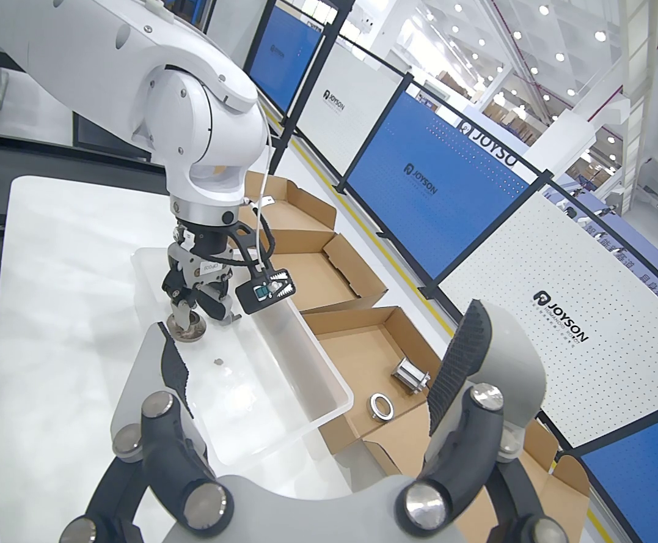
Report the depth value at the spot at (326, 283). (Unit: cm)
About 67.6 centimetres
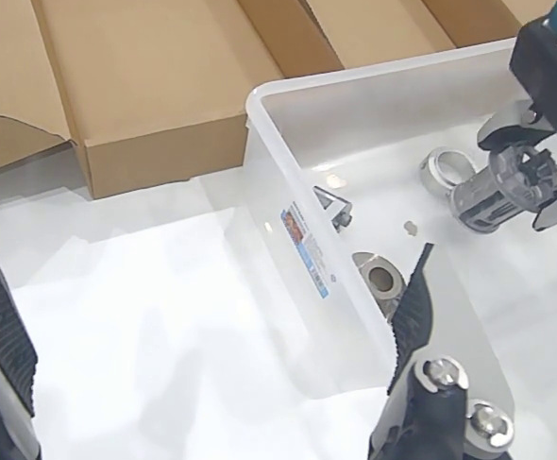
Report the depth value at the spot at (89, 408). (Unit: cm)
About 25.7 centimetres
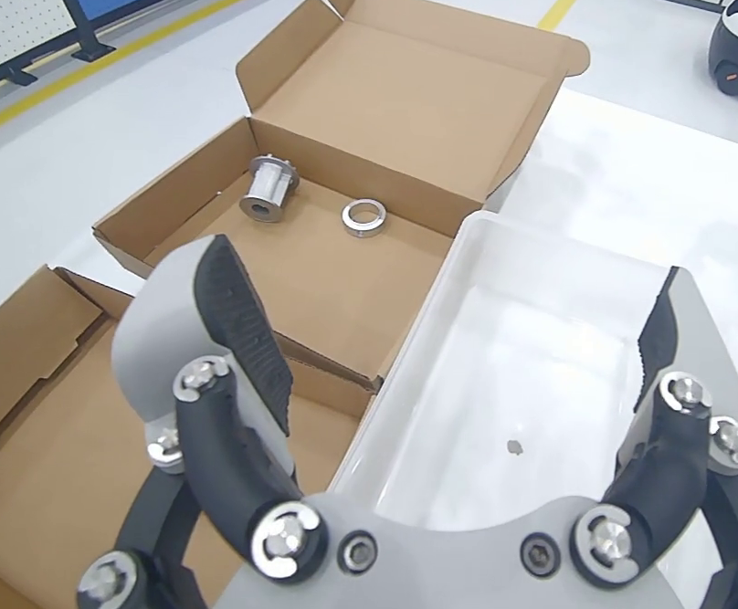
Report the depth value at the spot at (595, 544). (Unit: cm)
About 6.2 centimetres
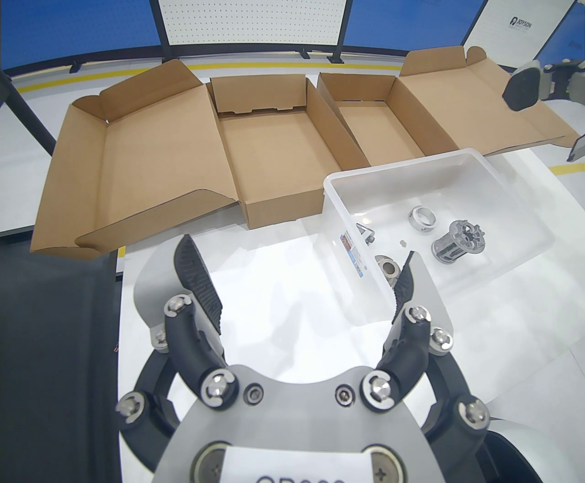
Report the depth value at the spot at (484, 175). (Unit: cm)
About 34.7 centimetres
